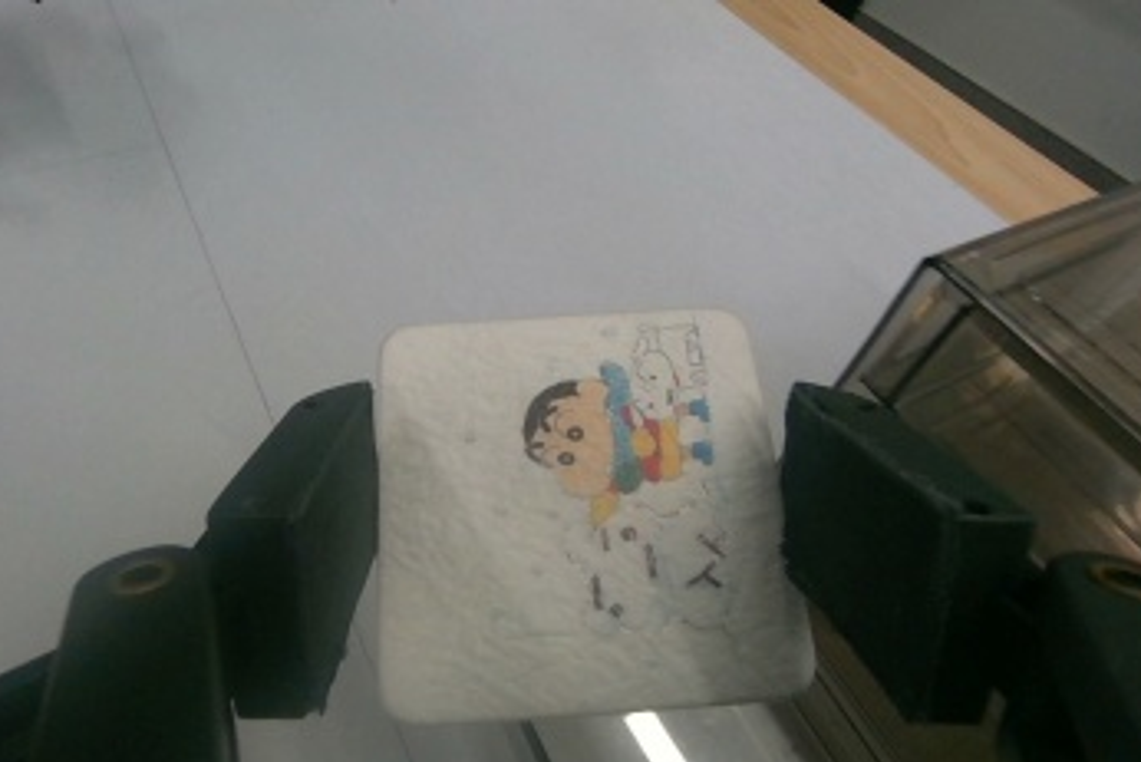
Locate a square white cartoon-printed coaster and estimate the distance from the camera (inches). (x=585, y=509), 3.4 inches
